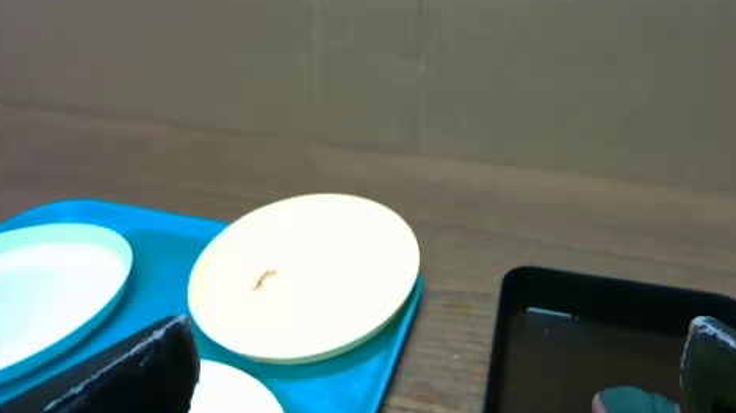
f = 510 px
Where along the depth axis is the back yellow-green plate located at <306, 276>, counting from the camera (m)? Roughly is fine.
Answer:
0.44 m.
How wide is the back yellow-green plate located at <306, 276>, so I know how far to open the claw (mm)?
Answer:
185 mm.
